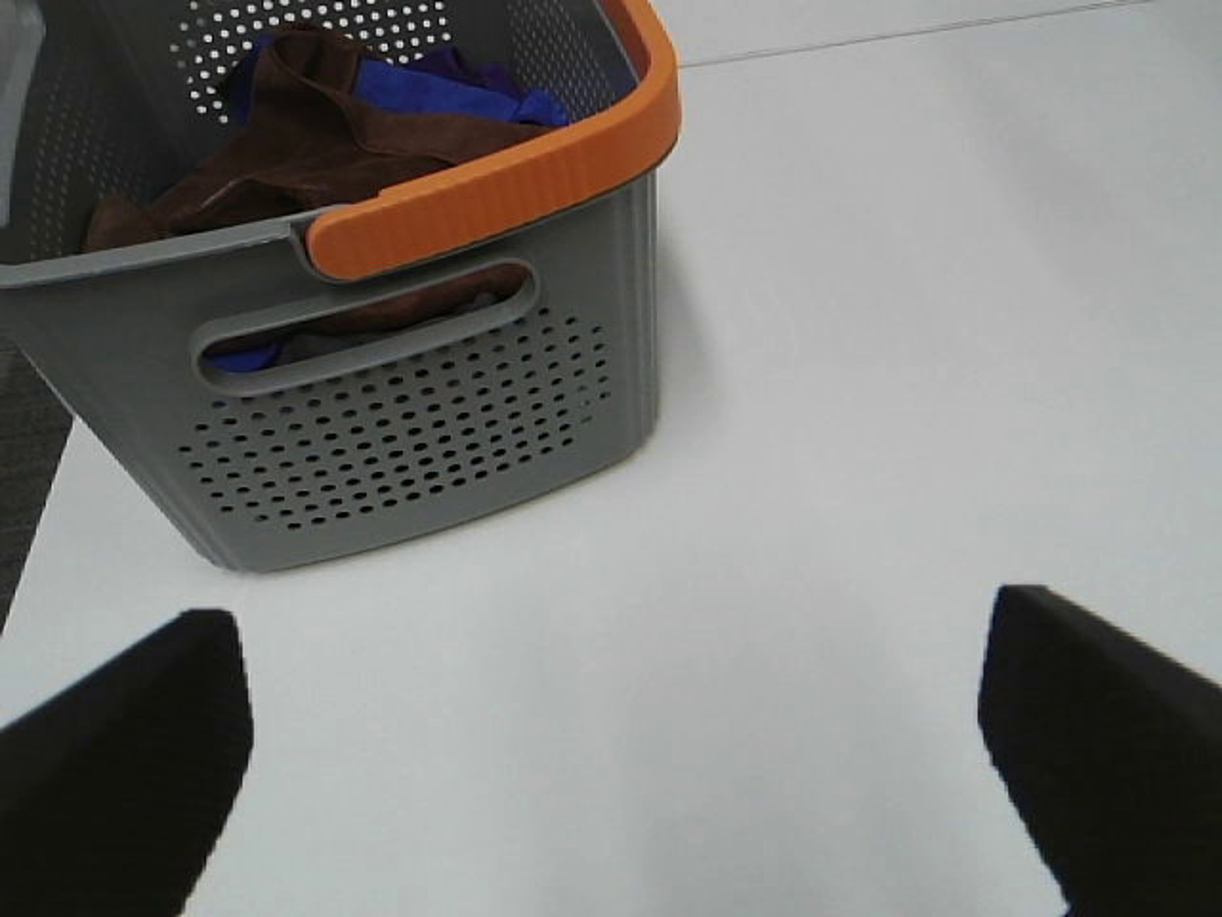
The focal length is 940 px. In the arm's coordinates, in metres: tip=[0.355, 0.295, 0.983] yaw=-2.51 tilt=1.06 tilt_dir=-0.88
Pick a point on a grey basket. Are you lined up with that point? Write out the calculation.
Grey basket: pixel (422, 423)
Going straight down, the gripper lands: below the picture
Offset right in the picture ≈ -0.088 m
Offset up in the picture ≈ 0.187 m
Picture right, in the arm's axes = (cos(yaw), sin(yaw)) = (cos(-2.51), sin(-2.51)) = (-0.807, -0.590)
Picture up, in the arm's axes = (-sin(yaw), cos(yaw)) = (0.590, -0.807)
Move = offset right × picture right + offset up × picture up = -0.088 × (-0.807, -0.590) + 0.187 × (0.590, -0.807) = (0.181, -0.099) m
Target = tip + move = (0.355, 0.295) + (0.181, -0.099) = (0.536, 0.196) m
Distance to move = √(0.181² + (-0.099)²) = 0.206 m
Lined up (within 0.02 m)? 0.206 ≥ 0.02, so no
